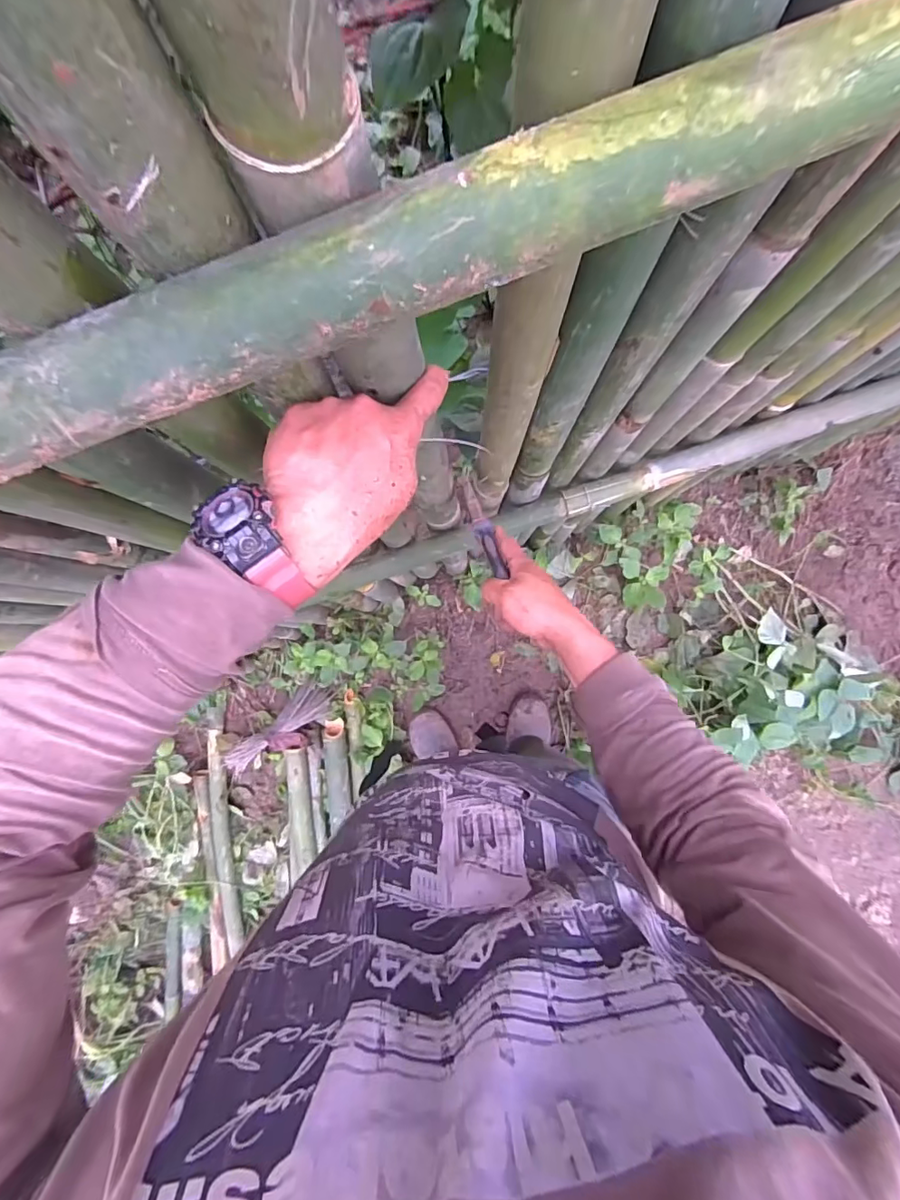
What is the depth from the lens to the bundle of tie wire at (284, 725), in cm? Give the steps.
Edges: (232, 774), (329, 690)
Actual size across the line of sight ~ 34.7 cm
Size in the image = sqrt((329 - 232)**2 + (774 - 690)**2) = 128 px
Focal length ~ 510 px
Distance = focal length * actual size / size in the image = 510 * 34.7 / 128 = 138.3 cm
